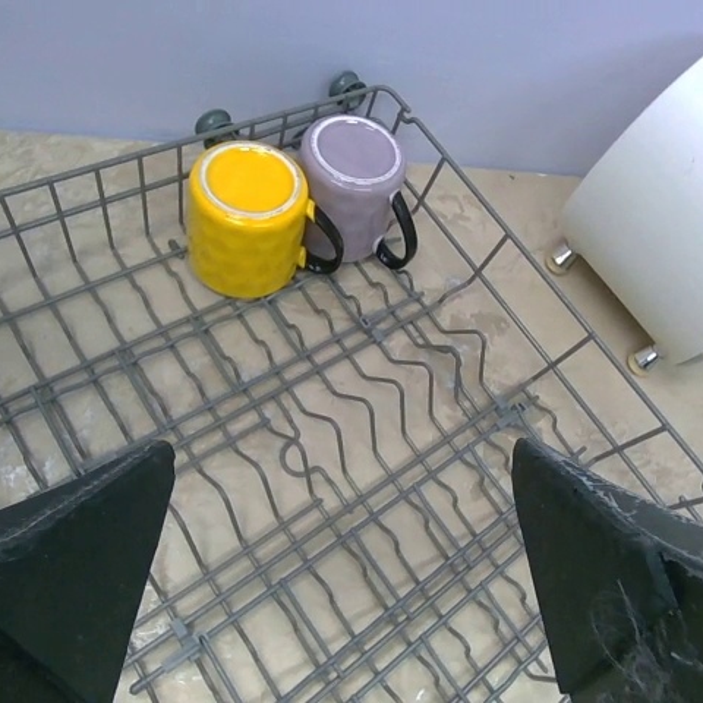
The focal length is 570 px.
How far is it, along the gripper's heading, from the fingertips to the yellow mug at (251, 213)? Give it in centimetres. Return JSON.
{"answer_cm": 24.7}
How far ahead of the fingertips, along the gripper's axis, is the mauve mug at (352, 157)? Give it in centimetres. Return JSON.
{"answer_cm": 31.8}
The yellow mug at (251, 213) is on the left or the right of the end effector? Return JSON.
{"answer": "left"}
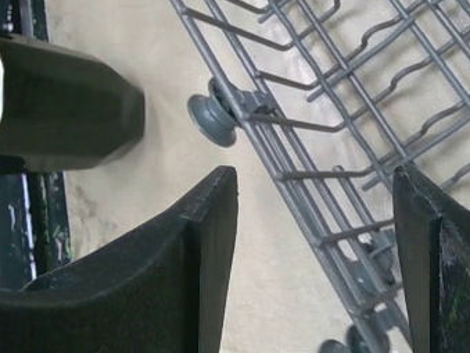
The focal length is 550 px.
How far is it, along the gripper's heading, from the fingertips to the black mug at (9, 103)? Give it in centimetres. Return JSON.
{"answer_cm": 9.8}
The black mug at (9, 103) is on the left or the right of the end effector? Return JSON.
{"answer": "left"}
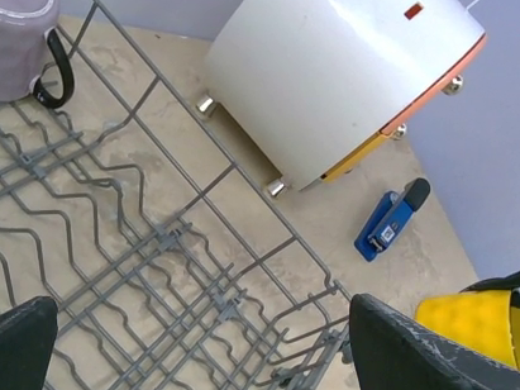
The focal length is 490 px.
How far is it, along the gripper's heading, from the fingertips to the yellow cup at (477, 319)? Give it in centimetres. Return JSON.
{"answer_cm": 13.8}
The yellow cup at (477, 319) is on the left or the right of the end effector? Return JSON.
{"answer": "right"}
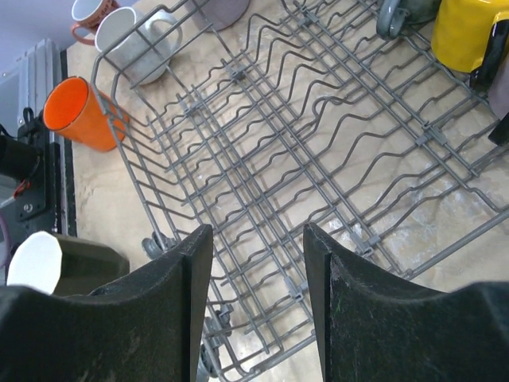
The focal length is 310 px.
How far is it, along the gripper's heading, from the fingertips to the yellow mug at (471, 32)? Give it in centimetres. Return JSON.
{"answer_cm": 21.4}
The yellow mug at (471, 32) is on the left or the right of the end effector? Return JSON.
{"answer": "right"}
